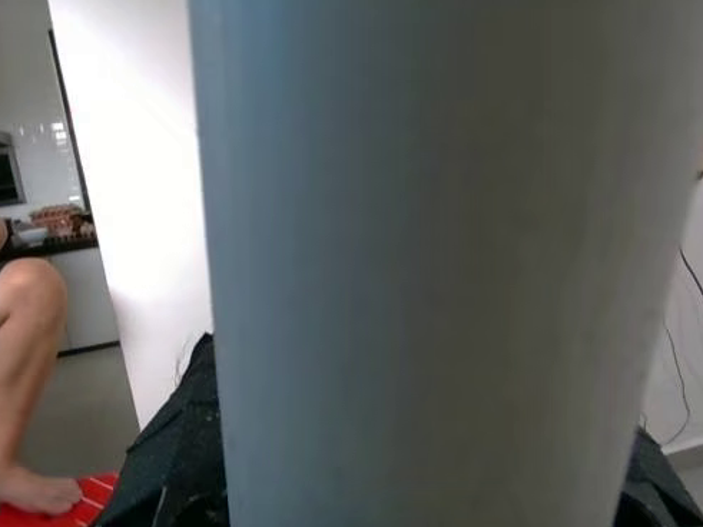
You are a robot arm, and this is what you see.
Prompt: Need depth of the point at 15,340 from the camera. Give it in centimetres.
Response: 100.2 cm

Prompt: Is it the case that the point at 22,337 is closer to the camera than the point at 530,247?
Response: no

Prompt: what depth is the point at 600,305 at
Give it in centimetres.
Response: 5.0 cm

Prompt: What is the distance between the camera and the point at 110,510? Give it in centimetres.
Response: 6.1 cm

